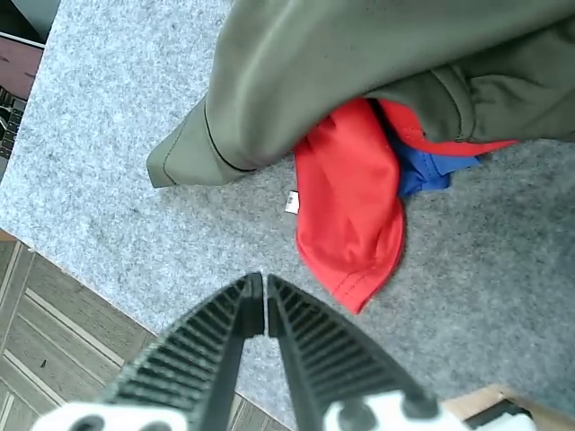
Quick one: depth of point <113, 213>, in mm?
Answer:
325mm
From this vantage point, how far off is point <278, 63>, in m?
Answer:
0.175m
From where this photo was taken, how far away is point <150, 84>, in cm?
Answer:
31.7cm
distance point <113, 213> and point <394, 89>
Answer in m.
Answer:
0.252m
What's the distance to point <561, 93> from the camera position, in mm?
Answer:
162mm
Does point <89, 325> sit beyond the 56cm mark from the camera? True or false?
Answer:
true
